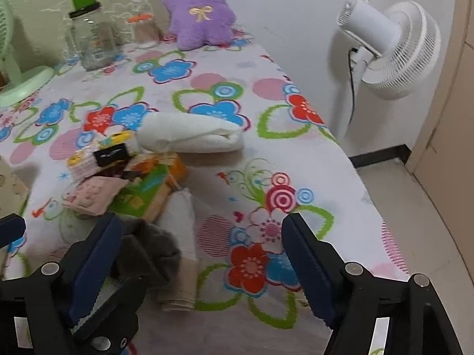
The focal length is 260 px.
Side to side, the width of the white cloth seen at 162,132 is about 3.2 cm.
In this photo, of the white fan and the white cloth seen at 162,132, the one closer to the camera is the white cloth.
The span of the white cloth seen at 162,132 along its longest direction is 8.6 cm.
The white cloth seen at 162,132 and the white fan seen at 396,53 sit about 58.3 cm from each other.
